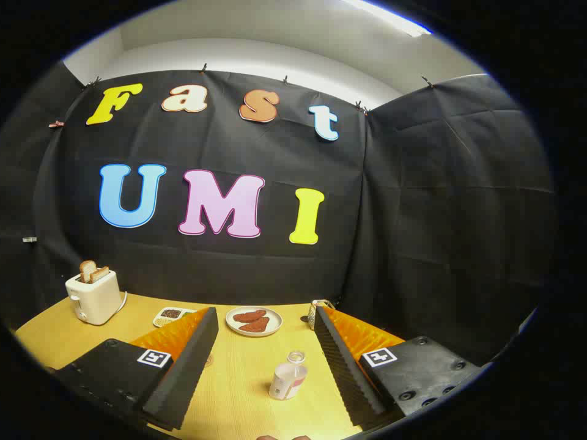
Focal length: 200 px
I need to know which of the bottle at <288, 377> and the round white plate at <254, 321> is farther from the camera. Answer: the round white plate
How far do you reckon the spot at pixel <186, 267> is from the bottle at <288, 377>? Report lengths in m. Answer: roughly 0.656 meters
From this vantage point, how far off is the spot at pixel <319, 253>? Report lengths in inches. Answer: roughly 37.9 inches
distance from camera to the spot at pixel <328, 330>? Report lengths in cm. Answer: roughly 10.3 centimeters
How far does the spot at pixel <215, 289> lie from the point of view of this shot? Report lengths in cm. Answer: roughly 76.2 centimeters
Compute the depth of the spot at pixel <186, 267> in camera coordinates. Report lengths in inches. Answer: roughly 28.2 inches
